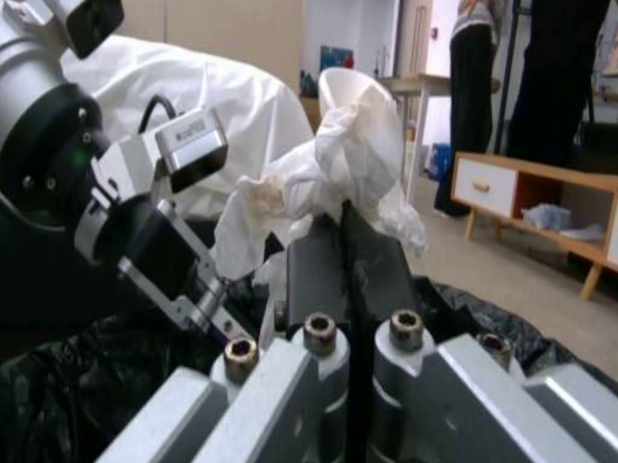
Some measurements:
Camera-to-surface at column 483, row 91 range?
Somewhere near 226 cm.

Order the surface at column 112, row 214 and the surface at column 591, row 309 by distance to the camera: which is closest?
Pretty sure it's the surface at column 112, row 214.

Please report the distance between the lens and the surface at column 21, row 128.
Somewhere near 22 cm.

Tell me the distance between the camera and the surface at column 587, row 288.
Looks like 159 cm.

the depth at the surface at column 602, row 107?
Roughly 290 cm.

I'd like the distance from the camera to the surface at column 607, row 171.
The camera is 181 cm from the surface at column 607, row 171.

